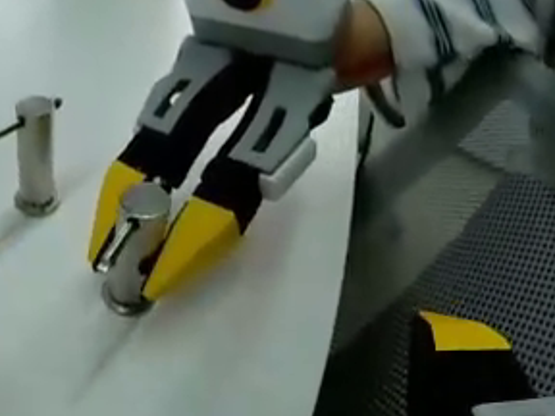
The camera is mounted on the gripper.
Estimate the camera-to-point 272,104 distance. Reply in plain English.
Close to 18.4 cm.
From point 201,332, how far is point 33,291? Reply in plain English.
Just about 8.2 cm.
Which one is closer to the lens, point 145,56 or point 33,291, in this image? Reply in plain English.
Point 33,291.
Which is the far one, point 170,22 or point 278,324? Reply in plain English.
It would be point 170,22.
